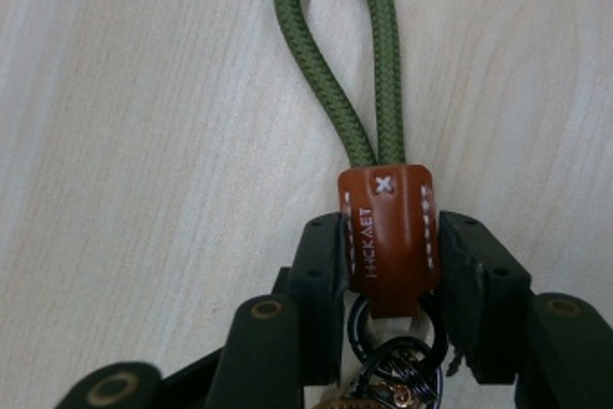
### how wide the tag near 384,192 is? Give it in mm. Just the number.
20

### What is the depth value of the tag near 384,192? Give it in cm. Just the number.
8.4

